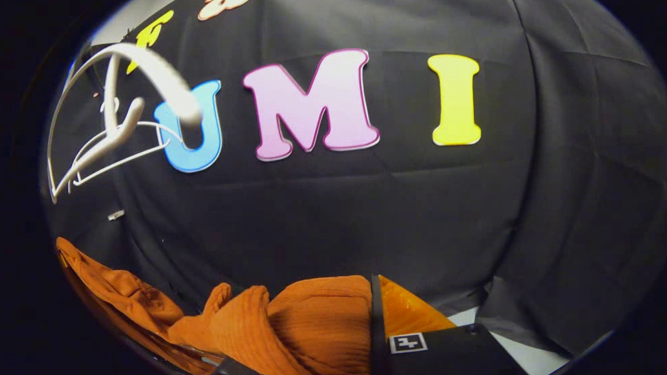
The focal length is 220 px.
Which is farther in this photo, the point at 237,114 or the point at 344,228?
the point at 344,228

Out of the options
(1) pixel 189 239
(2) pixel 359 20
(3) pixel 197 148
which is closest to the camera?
(2) pixel 359 20

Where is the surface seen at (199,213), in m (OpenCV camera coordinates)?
(-0.510, 0.114, 0.697)

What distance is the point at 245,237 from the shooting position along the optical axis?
0.728 m

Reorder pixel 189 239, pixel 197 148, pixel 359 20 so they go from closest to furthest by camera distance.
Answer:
pixel 359 20 → pixel 197 148 → pixel 189 239

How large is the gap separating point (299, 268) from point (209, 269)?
477mm

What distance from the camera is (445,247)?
2.267 feet

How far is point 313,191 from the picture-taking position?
25.20 inches

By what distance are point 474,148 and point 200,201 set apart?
3.051ft

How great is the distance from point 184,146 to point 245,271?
2.005 ft

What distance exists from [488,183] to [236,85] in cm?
87.5

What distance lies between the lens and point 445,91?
472 millimetres

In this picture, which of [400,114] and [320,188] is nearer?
[400,114]

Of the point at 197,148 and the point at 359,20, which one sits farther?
the point at 197,148

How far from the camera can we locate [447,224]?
2.114ft

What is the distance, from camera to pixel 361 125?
21.58 inches

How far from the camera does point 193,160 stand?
2.050ft

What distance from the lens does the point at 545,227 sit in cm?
50.9

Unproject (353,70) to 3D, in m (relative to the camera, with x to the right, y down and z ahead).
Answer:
(0.043, -0.355, 0.498)

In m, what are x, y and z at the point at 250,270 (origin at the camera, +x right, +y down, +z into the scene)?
(-0.361, 0.398, 0.806)

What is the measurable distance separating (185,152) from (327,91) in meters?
0.533

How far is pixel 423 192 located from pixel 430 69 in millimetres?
410

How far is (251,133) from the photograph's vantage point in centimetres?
59.4
